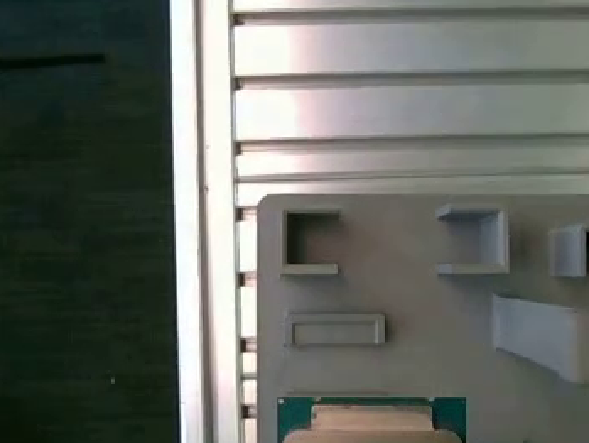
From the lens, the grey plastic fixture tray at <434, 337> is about 39.4 cm away.
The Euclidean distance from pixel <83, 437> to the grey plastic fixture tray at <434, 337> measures 101.3 cm.
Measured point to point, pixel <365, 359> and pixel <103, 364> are 94.7 cm apart.
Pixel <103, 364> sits 123.8 cm from the camera.
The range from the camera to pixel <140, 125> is 126.5 cm.
